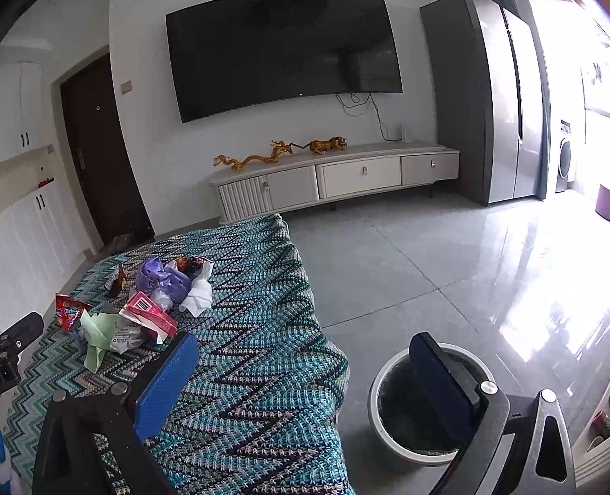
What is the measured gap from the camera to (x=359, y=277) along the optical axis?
1082 millimetres

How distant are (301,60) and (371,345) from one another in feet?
5.515

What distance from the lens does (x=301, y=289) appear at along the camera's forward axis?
32.6 cm

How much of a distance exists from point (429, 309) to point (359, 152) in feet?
3.535

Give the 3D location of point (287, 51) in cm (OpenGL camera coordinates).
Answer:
(-11.6, 129.4, -127.6)

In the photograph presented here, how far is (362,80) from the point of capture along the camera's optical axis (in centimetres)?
147.4

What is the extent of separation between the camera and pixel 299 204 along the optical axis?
1.560m

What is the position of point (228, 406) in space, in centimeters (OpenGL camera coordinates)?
(-7.1, -14.4, -18.9)

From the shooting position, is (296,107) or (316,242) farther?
(296,107)

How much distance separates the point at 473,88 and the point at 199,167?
6.671 feet

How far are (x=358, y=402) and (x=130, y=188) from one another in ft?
8.219

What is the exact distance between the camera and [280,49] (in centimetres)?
125.9

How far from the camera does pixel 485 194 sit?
1.499 metres

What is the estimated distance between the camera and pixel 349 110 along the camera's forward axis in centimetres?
161.4

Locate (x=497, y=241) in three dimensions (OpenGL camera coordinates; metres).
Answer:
(1.123, 0.053, -1.157)

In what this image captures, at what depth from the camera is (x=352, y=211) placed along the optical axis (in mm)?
1683

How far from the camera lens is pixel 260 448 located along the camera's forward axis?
0.499 ft

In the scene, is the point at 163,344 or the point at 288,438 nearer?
the point at 288,438

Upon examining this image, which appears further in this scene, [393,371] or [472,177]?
[472,177]

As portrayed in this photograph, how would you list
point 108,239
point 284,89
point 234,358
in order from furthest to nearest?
point 108,239 > point 284,89 > point 234,358

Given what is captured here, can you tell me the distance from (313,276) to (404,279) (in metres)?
0.407

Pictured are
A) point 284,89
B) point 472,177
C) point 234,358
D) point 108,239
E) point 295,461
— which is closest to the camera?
point 295,461

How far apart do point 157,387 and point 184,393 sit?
7.33 inches
